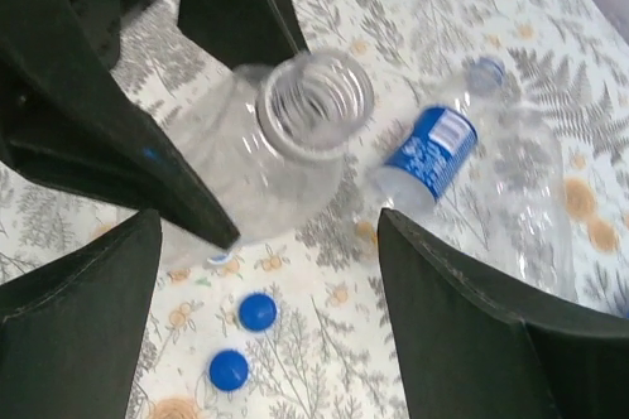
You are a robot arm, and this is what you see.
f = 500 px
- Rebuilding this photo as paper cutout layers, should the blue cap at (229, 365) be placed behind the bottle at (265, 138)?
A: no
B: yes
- B
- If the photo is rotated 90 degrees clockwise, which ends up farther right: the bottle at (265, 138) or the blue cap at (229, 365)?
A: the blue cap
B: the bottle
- B
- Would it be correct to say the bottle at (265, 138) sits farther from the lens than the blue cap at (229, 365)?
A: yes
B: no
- B
